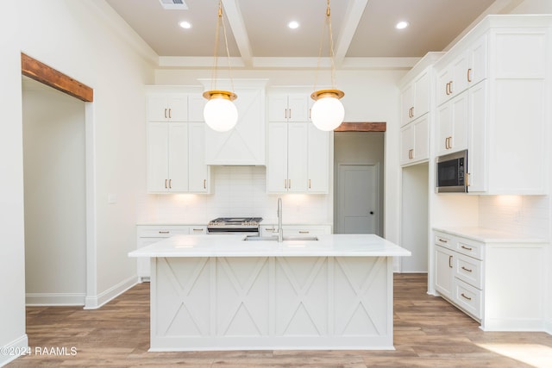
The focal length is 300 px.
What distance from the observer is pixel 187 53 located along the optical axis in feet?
15.2

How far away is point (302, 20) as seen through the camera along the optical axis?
144 inches

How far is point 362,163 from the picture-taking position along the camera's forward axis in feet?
21.4

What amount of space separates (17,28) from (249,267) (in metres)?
2.73

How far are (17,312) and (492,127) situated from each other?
4.45 m

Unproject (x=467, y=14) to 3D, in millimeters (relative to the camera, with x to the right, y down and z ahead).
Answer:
(2275, -2024, 3529)

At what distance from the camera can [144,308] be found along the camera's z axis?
339 cm

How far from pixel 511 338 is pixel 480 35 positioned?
2857mm

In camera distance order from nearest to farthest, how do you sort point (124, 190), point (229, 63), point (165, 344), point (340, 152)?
1. point (165, 344)
2. point (124, 190)
3. point (229, 63)
4. point (340, 152)

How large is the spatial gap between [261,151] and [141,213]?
2.04m

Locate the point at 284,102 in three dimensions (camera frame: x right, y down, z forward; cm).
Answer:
(12, -124, 450)

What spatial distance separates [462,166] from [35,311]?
16.1 feet

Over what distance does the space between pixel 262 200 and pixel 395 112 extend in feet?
8.66

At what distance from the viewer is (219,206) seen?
16.0ft

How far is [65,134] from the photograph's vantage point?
11.3 ft

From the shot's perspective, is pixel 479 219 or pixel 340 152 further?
pixel 340 152

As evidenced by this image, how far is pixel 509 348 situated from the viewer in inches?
98.5

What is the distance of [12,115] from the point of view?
2324 mm

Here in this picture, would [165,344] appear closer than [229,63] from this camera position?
Yes

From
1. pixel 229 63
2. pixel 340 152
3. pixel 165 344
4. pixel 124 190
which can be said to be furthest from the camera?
pixel 340 152

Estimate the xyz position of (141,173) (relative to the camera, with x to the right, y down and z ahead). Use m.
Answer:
(-2.01, -0.15, 4.40)

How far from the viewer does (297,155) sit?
4496mm

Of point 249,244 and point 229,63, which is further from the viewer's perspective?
point 229,63
